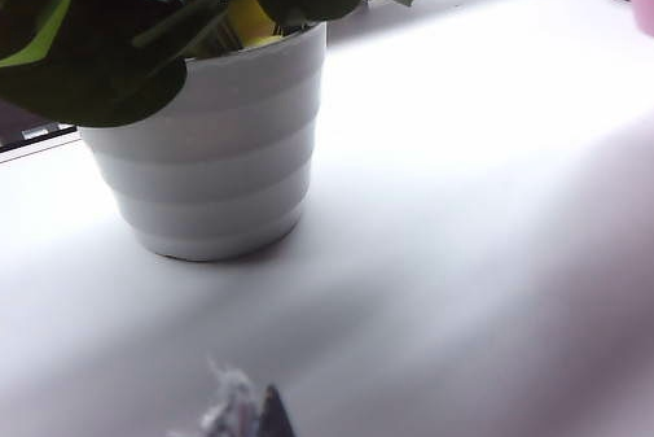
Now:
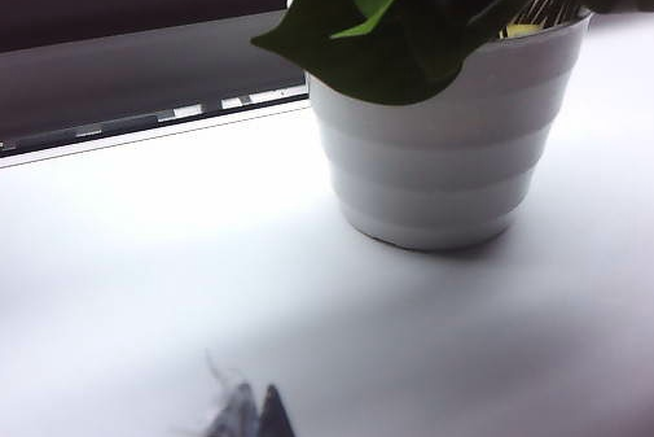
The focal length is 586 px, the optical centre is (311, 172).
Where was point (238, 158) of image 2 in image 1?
[29, 196]
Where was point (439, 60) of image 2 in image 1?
[130, 81]
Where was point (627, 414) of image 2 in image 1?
[388, 379]
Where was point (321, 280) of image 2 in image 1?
[111, 309]
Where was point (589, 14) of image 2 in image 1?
[317, 24]
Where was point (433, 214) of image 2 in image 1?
[215, 224]
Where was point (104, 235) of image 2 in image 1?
out of view
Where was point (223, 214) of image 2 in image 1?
[7, 258]
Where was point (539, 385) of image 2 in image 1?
[314, 369]
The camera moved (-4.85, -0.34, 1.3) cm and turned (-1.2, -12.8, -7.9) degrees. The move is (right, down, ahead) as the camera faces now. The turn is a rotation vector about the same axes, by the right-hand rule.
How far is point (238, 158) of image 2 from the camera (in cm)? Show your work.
In image 1: (29, 196)
Lens distortion: small
With the camera's turn undone = (29, 196) rotated by (1.2, 12.8, 7.9) degrees = (177, 155)
Disparity in x = 177 − 238 = -61 px
Pixels from centre = 177 − 311 = -134 px
Depth = (focal length × move right − pixels from centre × move ahead) / disparity = (586 × (-4.85) − (-134) × 1.3) / (-61) = (-2842.1 − (-174.2)) / (-61) = -2667.9 / (-61) = 43.7 cm
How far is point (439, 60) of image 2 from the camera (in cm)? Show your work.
In image 1: (130, 81)
Lens distortion: small
With the camera's turn undone = (130, 81) rotated by (1.2, 12.8, 7.9) degrees = (280, 58)
Disparity in x = 280 − 439 = -159 px
Pixels from centre = 280 − 311 = -31 px
Depth = (focal length × move right − pixels from centre × move ahead) / disparity = (586 × (-4.85) − (-31) × 1.3) / (-159) = (-2842.1 − (-40.3)) / (-159) = -2801.8 / (-159) = 17.6 cm
